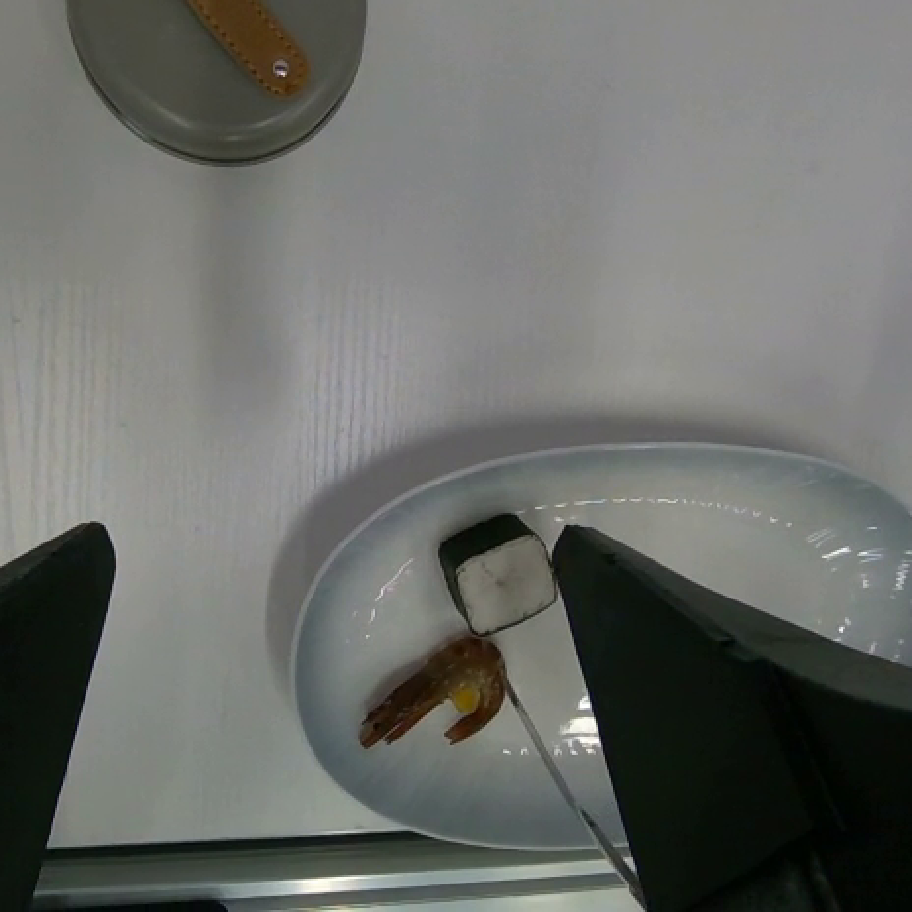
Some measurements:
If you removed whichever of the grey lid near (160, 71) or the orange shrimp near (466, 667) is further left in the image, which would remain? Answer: the orange shrimp
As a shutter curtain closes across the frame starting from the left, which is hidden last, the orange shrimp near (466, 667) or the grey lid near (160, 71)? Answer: the orange shrimp
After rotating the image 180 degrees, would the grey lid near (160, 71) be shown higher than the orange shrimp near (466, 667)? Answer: no
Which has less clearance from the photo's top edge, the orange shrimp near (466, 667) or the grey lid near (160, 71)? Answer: the grey lid
